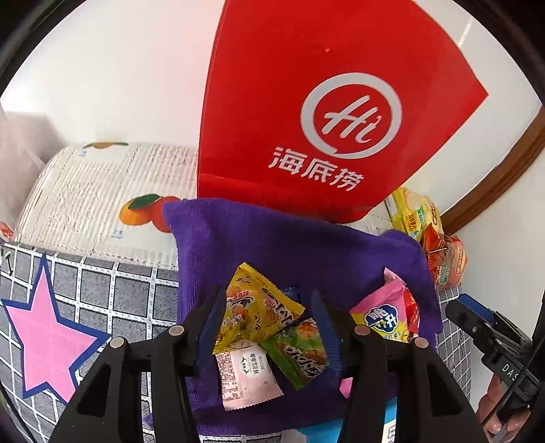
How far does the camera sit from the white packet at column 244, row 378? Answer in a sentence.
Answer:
The white packet at column 244, row 378 is at a depth of 6 inches.
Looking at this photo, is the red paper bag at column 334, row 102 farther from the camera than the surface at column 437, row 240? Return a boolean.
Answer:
false
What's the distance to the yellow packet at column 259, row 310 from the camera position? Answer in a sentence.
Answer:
The depth of the yellow packet at column 259, row 310 is 6 inches.
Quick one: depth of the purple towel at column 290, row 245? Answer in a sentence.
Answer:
Measured from the camera, the purple towel at column 290, row 245 is 9 inches away.
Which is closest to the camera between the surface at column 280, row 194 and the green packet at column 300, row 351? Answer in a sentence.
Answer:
Between the surface at column 280, row 194 and the green packet at column 300, row 351, the lens is nearest to the green packet at column 300, row 351.
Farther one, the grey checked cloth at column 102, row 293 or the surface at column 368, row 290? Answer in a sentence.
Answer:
Comparing the surface at column 368, row 290 and the grey checked cloth at column 102, row 293, the more distant object is the surface at column 368, row 290.
